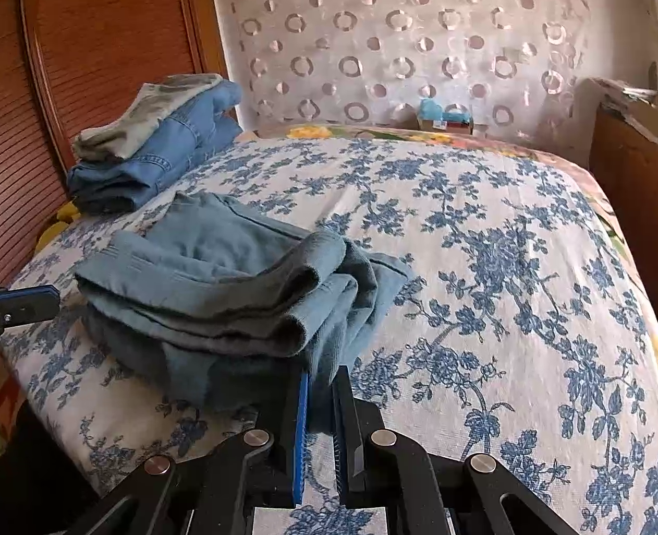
Q1. Which has the larger distance to the camera, the point at (170, 131) or the point at (520, 367)?
A1. point at (170, 131)

Q2. Compare the depth of the point at (531, 191) and the point at (117, 479); which is closer to the camera?
A2. point at (117, 479)

Q3. What's farther from the viewpoint: the point at (429, 341) or the point at (319, 68)?
A3. point at (319, 68)

Q4. What is the depth value of the point at (560, 307), in centimeters? Just the number.
A4. 19.2

Q5. distance from the point at (531, 191) to the point at (170, 131), in centimeters? Just the number.
A5. 46.5

